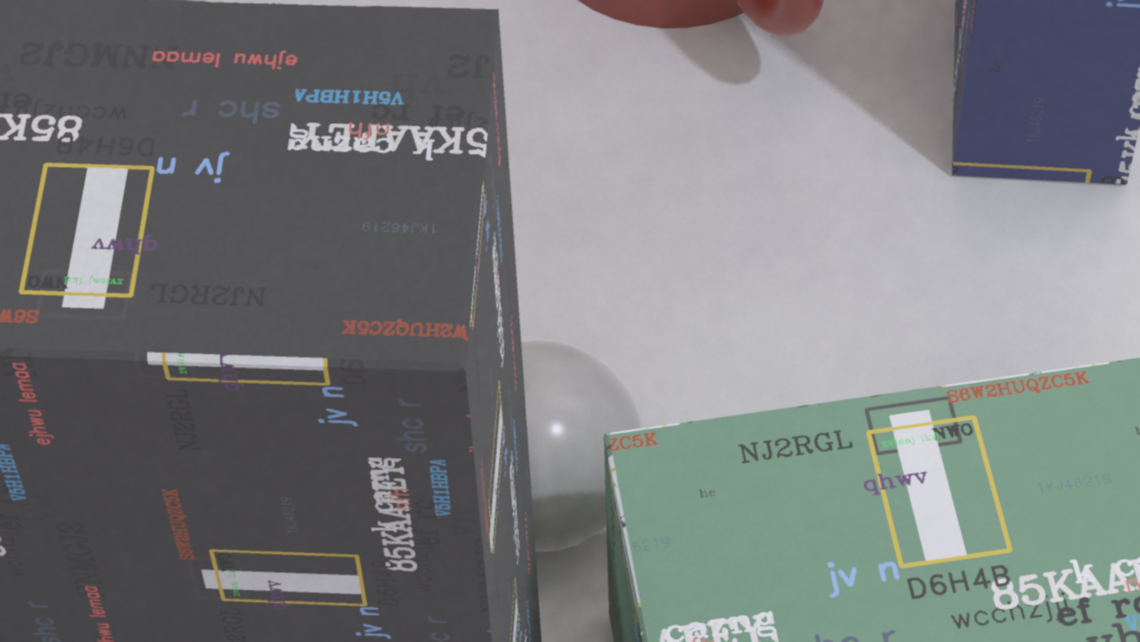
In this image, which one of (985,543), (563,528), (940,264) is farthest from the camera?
(940,264)

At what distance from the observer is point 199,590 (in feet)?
1.44

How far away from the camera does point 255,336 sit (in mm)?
388

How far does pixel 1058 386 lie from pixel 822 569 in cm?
5.9

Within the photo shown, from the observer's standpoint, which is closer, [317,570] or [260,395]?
[260,395]

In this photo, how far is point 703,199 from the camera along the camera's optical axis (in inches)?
26.00

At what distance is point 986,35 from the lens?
2.036 ft

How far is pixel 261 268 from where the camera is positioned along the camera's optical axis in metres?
0.39

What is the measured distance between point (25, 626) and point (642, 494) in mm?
129

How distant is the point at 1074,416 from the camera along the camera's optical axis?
0.54 meters

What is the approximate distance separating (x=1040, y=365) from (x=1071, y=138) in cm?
5.1

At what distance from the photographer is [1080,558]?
52.7 cm

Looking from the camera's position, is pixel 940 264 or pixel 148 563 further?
pixel 940 264

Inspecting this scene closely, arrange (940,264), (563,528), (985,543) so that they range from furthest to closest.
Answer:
(940,264) → (563,528) → (985,543)

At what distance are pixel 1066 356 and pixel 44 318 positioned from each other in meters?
0.30

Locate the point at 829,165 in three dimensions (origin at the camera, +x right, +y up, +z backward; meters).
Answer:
(0.058, 0.035, -0.665)

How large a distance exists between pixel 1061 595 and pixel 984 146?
155mm

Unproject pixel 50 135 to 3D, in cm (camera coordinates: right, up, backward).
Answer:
(-7.1, 2.5, -40.7)

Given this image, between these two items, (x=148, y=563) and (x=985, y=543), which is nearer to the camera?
(x=148, y=563)

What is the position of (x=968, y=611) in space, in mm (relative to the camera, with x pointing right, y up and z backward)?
(70, -51, -521)

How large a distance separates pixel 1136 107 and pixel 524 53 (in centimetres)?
14.1

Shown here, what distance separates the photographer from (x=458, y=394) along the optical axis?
1.278ft

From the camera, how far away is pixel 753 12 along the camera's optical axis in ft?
2.16
